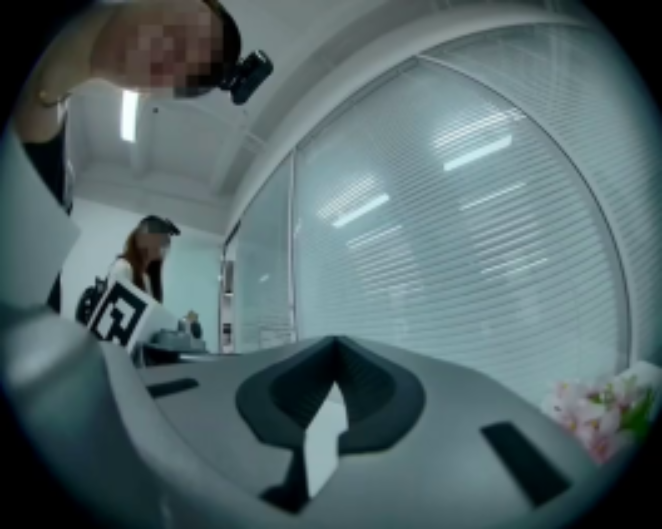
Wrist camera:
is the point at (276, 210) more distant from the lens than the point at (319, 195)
Yep

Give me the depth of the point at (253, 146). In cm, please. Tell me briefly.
About 175.7 cm.

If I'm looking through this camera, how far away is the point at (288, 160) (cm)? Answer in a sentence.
The point at (288, 160) sits about 107.1 cm away.

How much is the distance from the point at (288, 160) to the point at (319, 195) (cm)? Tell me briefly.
Close to 65.2 cm.

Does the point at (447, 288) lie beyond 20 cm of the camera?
Yep

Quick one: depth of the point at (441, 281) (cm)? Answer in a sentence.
That's 33.5 cm.

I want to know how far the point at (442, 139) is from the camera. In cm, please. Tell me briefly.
About 36.6 cm from the camera.

